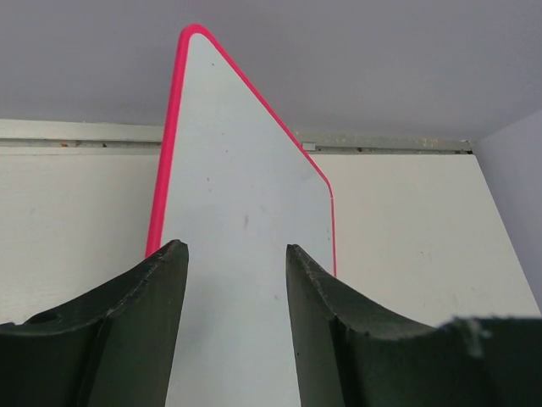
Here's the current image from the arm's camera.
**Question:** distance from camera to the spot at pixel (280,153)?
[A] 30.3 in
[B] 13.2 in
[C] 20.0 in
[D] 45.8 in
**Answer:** B

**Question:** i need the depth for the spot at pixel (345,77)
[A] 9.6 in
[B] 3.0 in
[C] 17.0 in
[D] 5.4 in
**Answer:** C

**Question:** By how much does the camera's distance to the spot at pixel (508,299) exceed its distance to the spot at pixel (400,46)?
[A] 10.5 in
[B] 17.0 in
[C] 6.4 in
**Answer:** A

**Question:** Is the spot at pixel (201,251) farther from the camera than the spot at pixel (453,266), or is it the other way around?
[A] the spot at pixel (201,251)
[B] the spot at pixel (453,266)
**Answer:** B

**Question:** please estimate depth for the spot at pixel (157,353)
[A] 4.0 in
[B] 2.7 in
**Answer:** A

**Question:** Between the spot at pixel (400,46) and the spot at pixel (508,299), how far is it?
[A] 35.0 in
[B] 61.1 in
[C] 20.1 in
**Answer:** C

